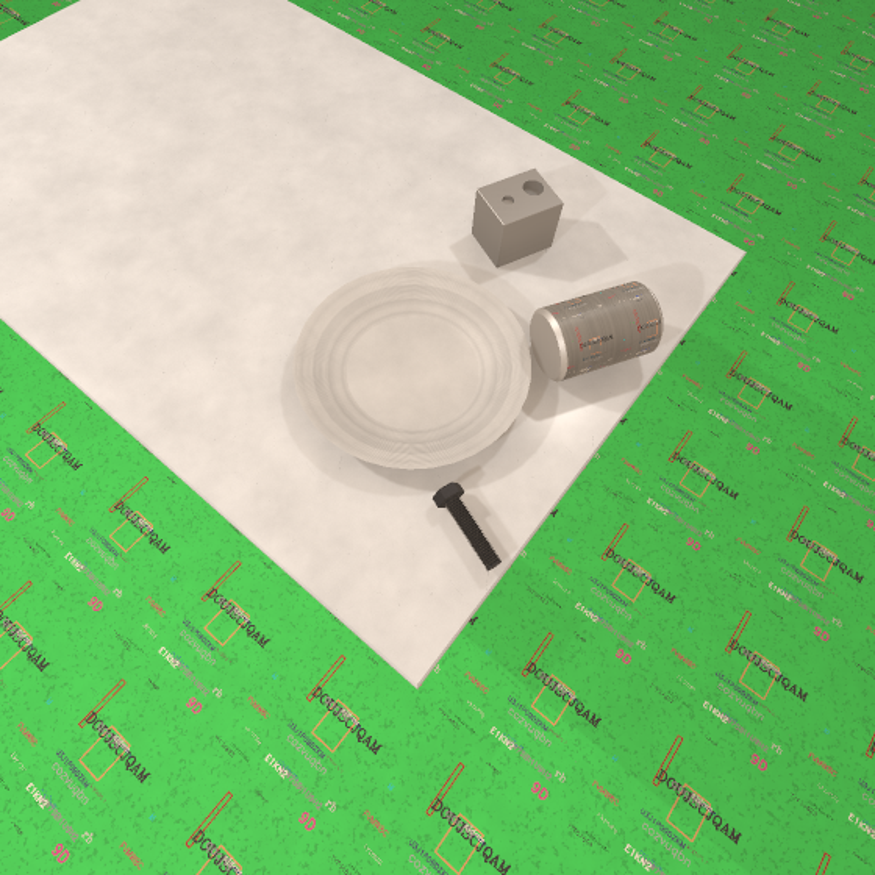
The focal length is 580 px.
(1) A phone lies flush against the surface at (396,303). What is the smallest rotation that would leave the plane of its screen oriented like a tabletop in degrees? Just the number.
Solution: 21
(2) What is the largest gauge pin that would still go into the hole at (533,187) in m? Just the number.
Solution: 0.02
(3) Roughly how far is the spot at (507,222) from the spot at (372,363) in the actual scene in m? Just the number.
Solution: 0.20
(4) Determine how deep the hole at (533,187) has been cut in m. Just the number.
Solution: 0.01
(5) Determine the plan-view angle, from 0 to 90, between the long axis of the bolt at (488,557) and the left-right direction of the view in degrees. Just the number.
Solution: 59
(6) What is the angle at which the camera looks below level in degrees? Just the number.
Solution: 65
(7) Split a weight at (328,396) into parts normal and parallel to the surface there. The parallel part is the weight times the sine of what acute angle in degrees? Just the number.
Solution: 25
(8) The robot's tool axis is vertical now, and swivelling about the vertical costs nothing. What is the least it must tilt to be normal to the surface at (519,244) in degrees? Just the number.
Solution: 90
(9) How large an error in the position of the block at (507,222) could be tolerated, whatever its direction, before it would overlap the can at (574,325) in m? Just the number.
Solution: 0.10
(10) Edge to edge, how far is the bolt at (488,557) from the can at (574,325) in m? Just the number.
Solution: 0.14
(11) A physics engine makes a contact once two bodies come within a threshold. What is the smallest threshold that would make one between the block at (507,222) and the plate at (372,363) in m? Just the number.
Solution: 0.05
